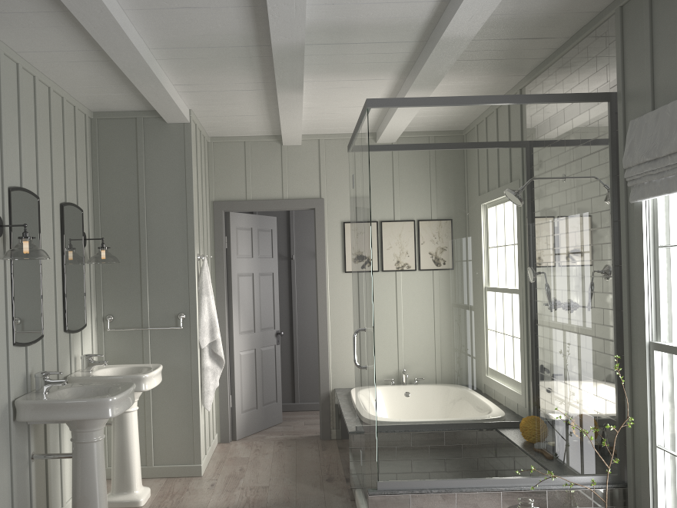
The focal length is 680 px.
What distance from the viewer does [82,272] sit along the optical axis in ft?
15.4

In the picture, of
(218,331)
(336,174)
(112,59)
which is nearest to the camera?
(112,59)

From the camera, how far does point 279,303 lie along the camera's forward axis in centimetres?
746

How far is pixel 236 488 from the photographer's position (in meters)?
4.76

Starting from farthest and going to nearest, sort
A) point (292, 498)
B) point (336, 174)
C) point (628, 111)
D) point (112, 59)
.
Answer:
1. point (336, 174)
2. point (292, 498)
3. point (112, 59)
4. point (628, 111)

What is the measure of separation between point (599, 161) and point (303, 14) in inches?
62.5

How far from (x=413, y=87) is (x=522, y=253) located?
60.1 inches

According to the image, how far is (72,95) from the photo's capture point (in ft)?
15.1

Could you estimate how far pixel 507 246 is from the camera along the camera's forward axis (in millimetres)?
3362

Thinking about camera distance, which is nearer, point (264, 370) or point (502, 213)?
point (502, 213)

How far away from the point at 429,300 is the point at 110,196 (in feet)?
9.40

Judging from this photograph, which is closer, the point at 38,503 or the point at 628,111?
the point at 628,111

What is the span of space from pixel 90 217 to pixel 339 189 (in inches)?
89.1

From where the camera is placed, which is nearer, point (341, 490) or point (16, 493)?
point (16, 493)

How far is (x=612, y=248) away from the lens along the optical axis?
11.1 feet

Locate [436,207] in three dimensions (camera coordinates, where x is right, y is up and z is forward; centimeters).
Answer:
(48, 22, 335)

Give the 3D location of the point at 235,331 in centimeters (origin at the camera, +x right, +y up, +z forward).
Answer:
(-95, -71, 618)

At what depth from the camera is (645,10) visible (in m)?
3.08

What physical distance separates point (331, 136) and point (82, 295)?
8.81ft

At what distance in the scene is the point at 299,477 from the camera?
500 centimetres

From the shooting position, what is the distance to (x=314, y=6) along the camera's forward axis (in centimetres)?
325

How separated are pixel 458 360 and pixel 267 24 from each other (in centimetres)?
192

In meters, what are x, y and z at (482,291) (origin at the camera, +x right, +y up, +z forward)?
(0.70, -0.18, 3.35)
